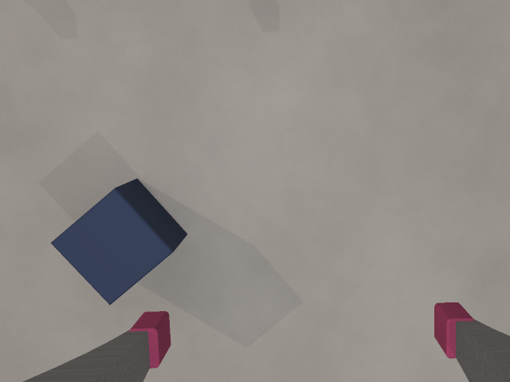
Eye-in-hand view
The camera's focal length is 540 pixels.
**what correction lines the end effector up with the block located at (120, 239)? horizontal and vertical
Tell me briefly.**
8.9 centimetres left and 0.2 centimetres up, then it's aligned.

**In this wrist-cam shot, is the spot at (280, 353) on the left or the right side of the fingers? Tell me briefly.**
From what I can see, left.

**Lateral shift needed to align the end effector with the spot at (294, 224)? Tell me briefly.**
Estimate: 0.3 centimetres left.

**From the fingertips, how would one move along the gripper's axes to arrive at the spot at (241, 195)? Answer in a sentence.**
The move is 3.3 centimetres left, 1.8 centimetres up and 15.3 centimetres forward.

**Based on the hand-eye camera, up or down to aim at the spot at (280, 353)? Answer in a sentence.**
It has to go down to point at the spot at (280, 353).

